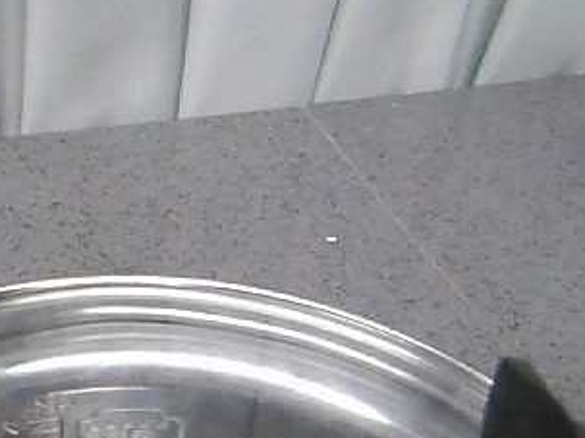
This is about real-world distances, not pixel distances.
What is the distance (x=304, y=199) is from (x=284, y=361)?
0.965 ft

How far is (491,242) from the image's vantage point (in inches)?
20.69

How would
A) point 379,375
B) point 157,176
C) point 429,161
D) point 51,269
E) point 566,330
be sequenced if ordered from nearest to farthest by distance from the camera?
point 379,375
point 51,269
point 566,330
point 157,176
point 429,161

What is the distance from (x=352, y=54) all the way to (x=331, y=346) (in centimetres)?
38.9

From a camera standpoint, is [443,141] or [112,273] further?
[443,141]

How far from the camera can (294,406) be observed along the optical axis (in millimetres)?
235

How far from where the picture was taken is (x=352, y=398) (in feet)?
0.763

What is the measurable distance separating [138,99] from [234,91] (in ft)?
0.197

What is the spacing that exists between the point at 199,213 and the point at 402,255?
0.109 m

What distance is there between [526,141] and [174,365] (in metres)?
0.433

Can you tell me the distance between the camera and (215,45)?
0.548m

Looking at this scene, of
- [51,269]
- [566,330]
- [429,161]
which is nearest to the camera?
[51,269]

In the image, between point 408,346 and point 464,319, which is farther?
point 464,319

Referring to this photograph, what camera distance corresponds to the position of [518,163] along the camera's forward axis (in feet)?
1.960

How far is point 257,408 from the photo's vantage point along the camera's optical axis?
236mm

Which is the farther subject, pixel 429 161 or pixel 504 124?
pixel 504 124

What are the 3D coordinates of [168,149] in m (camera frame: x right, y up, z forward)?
(-0.071, 0.040, 0.541)

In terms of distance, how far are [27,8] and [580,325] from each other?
0.320 m

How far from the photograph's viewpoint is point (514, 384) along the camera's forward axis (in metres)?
0.109

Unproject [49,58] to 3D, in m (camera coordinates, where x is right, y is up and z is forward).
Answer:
(-0.130, 0.086, 0.504)

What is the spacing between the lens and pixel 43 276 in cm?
43.6

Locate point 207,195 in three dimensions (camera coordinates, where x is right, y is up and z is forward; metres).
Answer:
(-0.046, 0.013, 0.512)

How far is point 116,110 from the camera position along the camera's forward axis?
0.551 meters
